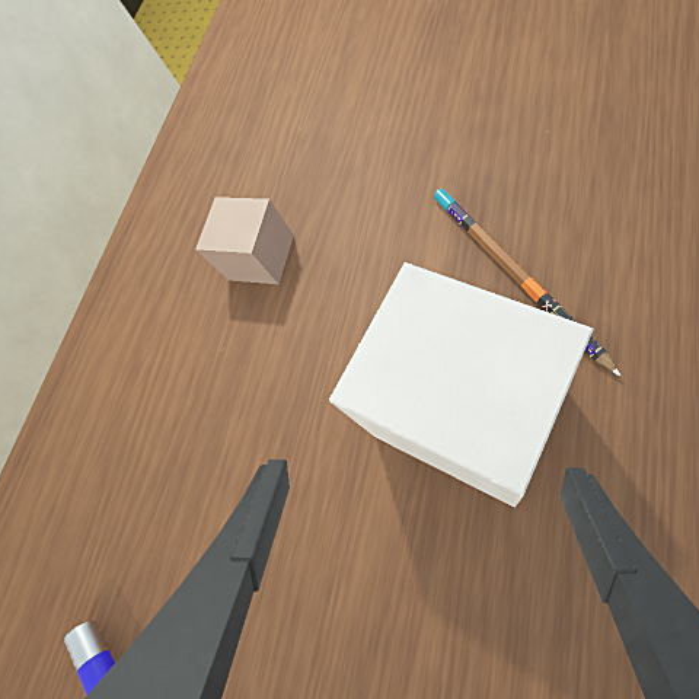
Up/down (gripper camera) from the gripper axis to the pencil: up
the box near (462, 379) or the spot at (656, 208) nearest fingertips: the box near (462, 379)
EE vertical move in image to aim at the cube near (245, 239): up
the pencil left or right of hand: right
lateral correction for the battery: 6.1 inches left
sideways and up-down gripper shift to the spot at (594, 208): 4.0 inches right, 1.6 inches up
